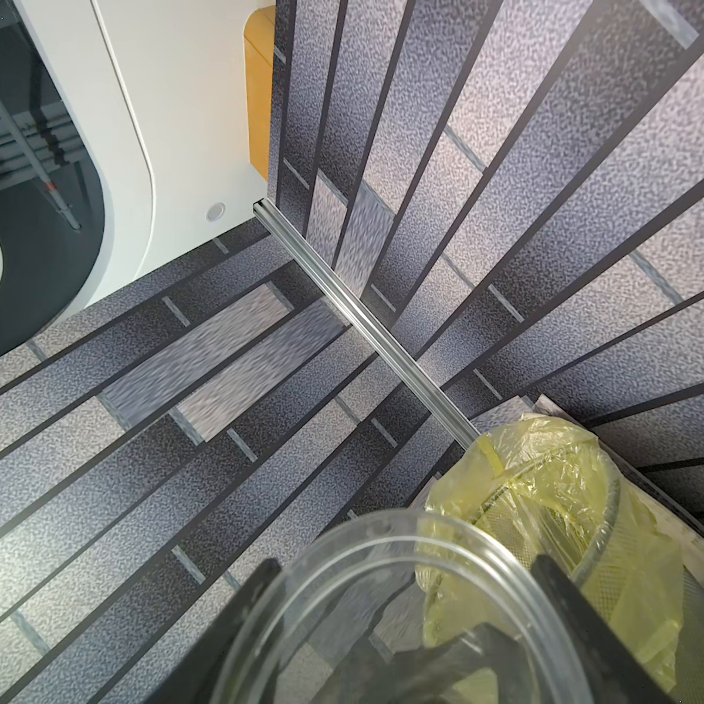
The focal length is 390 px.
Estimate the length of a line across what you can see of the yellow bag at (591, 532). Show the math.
True span ~ 24.7 cm
Endpoints: (474, 444), (682, 602)
Apparent span = sqrt((682 - 474)**2 + (602 - 444)**2) = 261 px
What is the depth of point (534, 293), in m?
0.546
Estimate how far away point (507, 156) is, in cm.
46.1
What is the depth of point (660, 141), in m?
0.357
